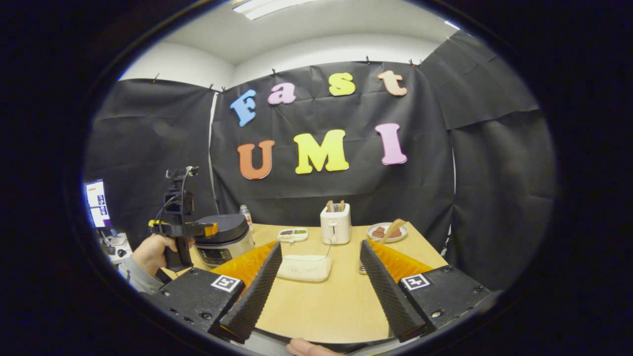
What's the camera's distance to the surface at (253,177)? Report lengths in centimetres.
111.7
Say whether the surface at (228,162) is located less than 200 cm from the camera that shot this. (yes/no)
Yes.
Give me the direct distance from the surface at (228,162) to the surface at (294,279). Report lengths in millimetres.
1096
